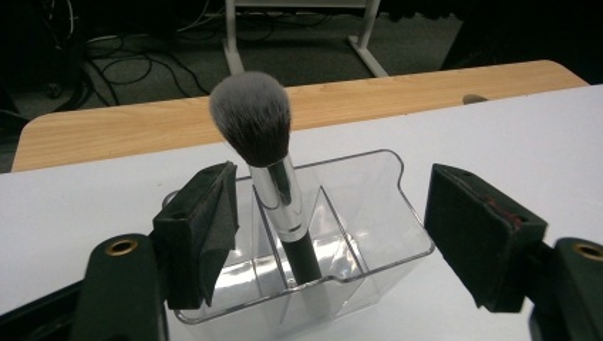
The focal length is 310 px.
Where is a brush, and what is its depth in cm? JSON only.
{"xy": [249, 110], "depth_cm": 11.6}
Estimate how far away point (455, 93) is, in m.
0.446
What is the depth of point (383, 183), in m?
0.190
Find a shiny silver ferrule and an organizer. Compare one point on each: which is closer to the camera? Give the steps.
Shiny silver ferrule: pixel (275, 181), depth ≈ 13.8 cm
Organizer: pixel (371, 240), depth ≈ 20.9 cm
Compare the depths: 13.8 < 20.9
Answer: shiny silver ferrule
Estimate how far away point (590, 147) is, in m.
0.374
